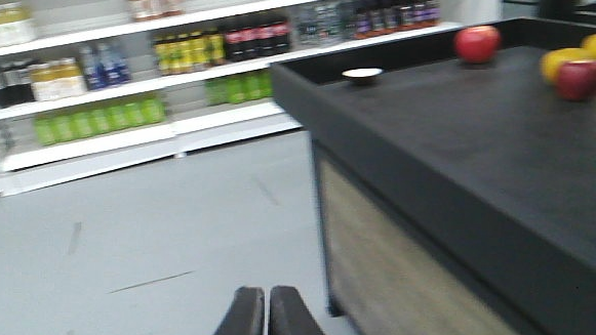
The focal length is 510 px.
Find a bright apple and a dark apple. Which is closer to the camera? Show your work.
Bright apple: at (476, 43), depth ≈ 123.3 cm
Dark apple: at (577, 75), depth ≈ 93.5 cm
Compare the depths: 93.5 < 123.3
Closer: dark apple
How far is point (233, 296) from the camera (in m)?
1.697
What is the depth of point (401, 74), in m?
1.272
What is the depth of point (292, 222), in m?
2.084
